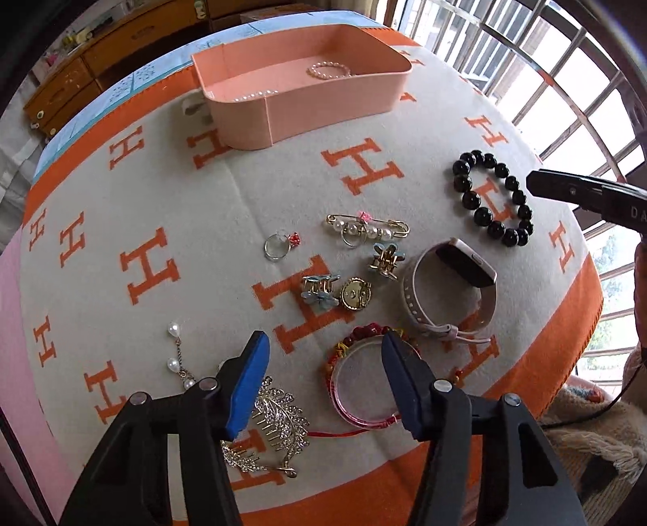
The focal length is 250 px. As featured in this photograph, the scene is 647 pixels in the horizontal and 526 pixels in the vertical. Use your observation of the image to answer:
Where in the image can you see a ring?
[275, 247]

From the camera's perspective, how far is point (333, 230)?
15.6 centimetres

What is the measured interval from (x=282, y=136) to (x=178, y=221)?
0.099 metres

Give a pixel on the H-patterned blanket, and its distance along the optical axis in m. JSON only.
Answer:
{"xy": [162, 194], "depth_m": 0.157}

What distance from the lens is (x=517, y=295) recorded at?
154 millimetres

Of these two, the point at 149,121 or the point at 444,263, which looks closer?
the point at 444,263

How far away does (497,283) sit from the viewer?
6.09 inches

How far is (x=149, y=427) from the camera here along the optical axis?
0.175 feet

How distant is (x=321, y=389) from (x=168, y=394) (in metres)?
0.101

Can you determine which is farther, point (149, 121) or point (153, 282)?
point (149, 121)

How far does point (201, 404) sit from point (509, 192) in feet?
0.886

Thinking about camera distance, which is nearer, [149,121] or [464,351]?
[464,351]

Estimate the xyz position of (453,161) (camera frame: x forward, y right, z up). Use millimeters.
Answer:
(178, 115, 98)

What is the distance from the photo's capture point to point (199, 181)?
0.161m

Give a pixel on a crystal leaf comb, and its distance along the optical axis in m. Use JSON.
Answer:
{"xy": [279, 409], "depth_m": 0.129}

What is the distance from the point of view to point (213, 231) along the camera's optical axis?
15.2 cm

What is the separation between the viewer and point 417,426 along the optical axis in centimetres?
6.3

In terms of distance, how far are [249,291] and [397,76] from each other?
0.197m

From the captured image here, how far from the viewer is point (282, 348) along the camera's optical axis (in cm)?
13.8

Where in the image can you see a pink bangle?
(356, 421)

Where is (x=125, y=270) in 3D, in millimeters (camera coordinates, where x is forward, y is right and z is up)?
(142, -145, 3)

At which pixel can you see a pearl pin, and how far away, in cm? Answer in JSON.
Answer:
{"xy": [368, 229], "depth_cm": 15.2}

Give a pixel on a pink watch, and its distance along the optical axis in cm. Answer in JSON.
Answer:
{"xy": [409, 291], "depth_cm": 14.2}
